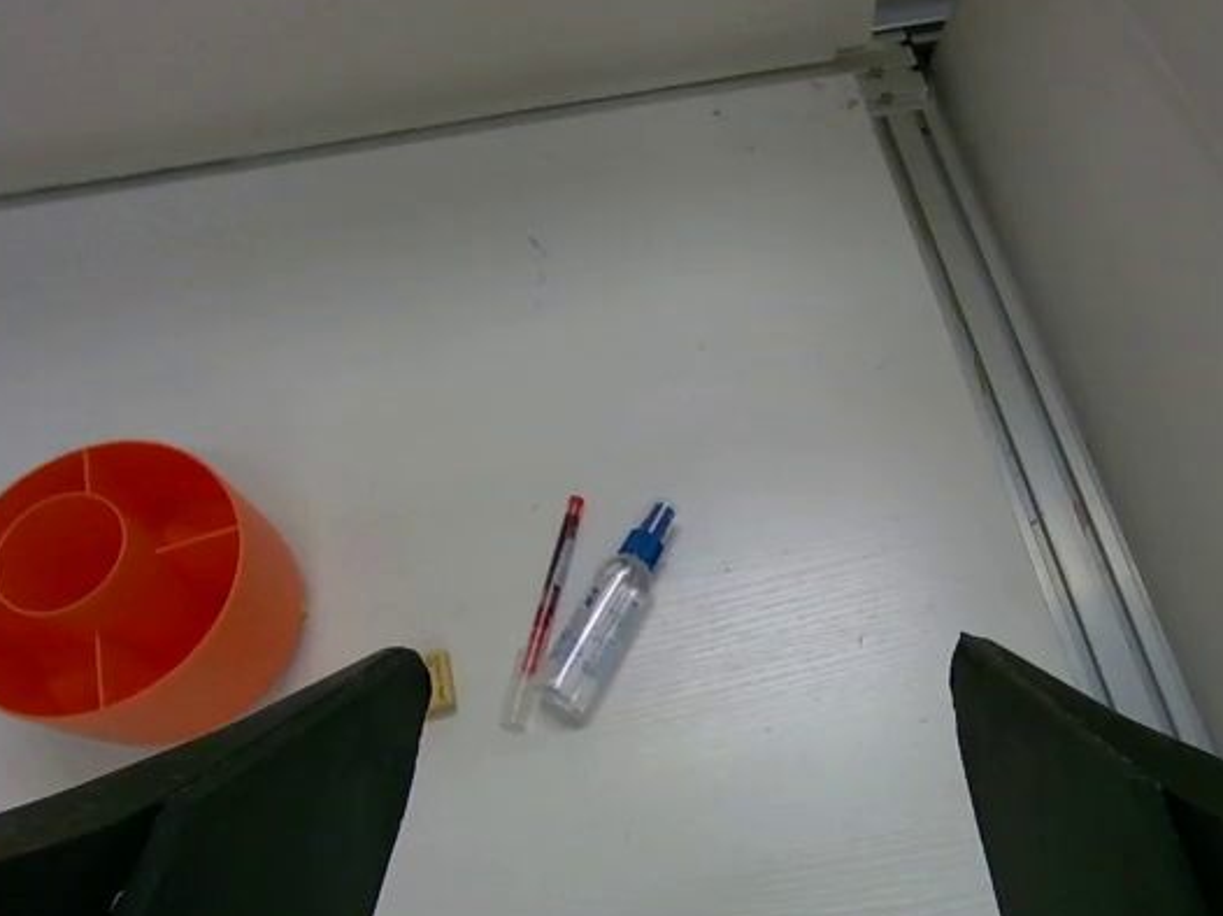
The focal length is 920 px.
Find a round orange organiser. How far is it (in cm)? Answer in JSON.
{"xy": [138, 600], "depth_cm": 43.8}
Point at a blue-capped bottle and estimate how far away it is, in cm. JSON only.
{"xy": [591, 647], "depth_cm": 49.9}
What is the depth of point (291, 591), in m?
0.509
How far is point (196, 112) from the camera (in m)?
0.656
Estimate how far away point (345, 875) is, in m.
0.118
